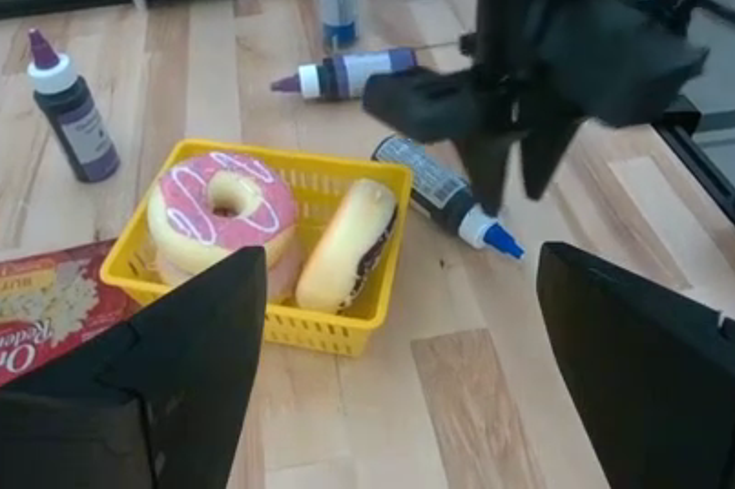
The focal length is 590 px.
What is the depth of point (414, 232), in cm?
39.9
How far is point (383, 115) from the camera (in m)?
0.290
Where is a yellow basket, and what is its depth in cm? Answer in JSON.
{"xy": [318, 176], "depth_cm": 37.2}
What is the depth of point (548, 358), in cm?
33.2
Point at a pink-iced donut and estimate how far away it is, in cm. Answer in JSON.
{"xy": [225, 208], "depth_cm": 34.4}
